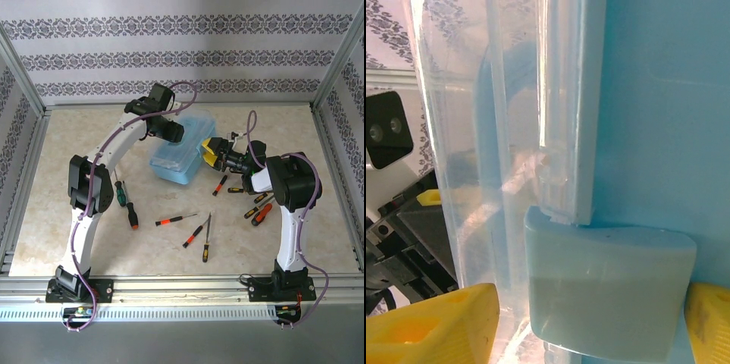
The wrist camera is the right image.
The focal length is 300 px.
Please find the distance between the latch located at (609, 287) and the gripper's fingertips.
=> 0.6 in.
